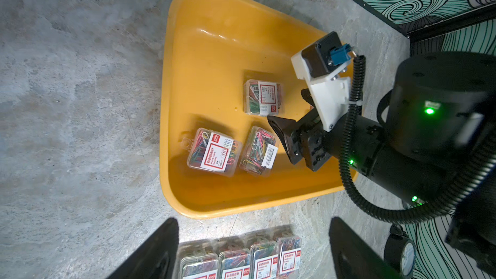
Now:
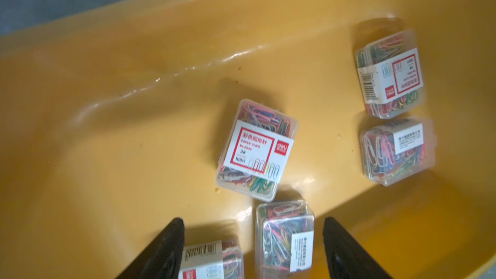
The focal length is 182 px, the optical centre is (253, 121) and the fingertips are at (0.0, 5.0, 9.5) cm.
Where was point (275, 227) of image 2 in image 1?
[261, 136]
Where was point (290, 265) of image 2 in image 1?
[262, 162]
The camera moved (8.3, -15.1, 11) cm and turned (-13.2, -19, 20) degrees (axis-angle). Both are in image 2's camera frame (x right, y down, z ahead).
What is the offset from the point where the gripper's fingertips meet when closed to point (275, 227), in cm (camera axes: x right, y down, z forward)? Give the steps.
Same point in image 1: (261, 136)
Lens distortion: small
Without the rotation = (261, 136) rotated by (13.2, 19, -20) degrees = (322, 79)
Parallax in y = 79 − 227 = -148 px
Pixels from centre = 79 − 121 = -42 px
Depth = (focal length × move down − pixels from centre × move ahead) / parallax = (182 × (-15.1) − (-42) × 11) / (-148) = (-2748.2 − (-462)) / (-148) = -2286.2 / (-148) = 15.4 cm
Right of the camera ≈ 1.9 cm
Down from the camera ≈ 8.3 cm
From the fingertips = (right, down, depth) − fingertips = (1.9, 8.3, 15.4) − (0.0, 5.0, 9.5) = (1.9, 3.3, 5.9) cm
Would closing now pinch that exact spot? no
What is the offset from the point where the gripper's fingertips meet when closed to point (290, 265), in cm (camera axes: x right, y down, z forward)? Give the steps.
Same point in image 1: (262, 162)
Lens distortion: small
Without the rotation = (262, 162) rotated by (13.2, 19, -20) degrees = (331, 105)
Parallax in y = 105 − 265 = -160 px
Pixels from centre = 105 − 121 = -16 px
Depth = (focal length × move down − pixels from centre × move ahead) / parallax = (182 × (-15.1) − (-16) × 11) / (-160) = (-2748.2 − (-176)) / (-160) = -2572.2 / (-160) = 16.1 cm
Right of the camera ≈ 3.4 cm
Down from the camera ≈ 12.0 cm
From the fingertips = (right, down, depth) − fingertips = (3.4, 12.0, 16.1) − (0.0, 5.0, 9.5) = (3.4, 7.0, 6.6) cm
Would closing now pinch that exact spot? no
